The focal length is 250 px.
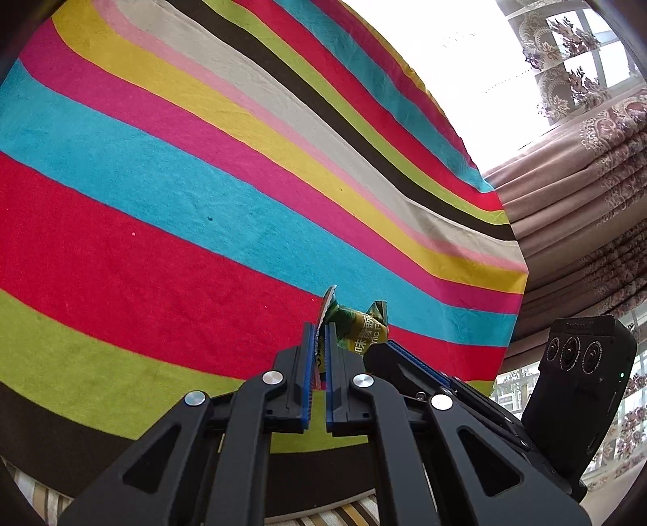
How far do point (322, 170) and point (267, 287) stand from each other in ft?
0.52

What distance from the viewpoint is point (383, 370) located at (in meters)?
0.12

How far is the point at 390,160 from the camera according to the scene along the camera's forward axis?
1.274 feet

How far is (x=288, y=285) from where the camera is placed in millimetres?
167

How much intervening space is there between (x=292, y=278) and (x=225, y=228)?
2.26 inches

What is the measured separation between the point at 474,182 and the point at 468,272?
287 mm

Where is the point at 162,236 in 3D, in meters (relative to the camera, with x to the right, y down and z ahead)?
(-0.089, -0.018, 0.115)

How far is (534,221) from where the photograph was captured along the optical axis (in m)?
0.42

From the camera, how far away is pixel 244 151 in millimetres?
181

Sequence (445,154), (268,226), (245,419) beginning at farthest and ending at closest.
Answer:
1. (445,154)
2. (268,226)
3. (245,419)

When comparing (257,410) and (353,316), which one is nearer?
(257,410)

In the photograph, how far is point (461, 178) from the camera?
512 millimetres

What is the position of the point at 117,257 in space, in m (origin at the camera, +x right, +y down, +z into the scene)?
(-0.104, -0.006, 0.093)

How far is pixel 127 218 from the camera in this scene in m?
0.10

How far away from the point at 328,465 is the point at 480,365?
1.248 ft

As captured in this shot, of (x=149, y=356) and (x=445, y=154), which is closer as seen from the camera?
(x=149, y=356)

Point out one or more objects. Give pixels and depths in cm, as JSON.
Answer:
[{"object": "striped cloth", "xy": [202, 170], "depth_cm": 14.6}]

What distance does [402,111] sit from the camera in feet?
1.32
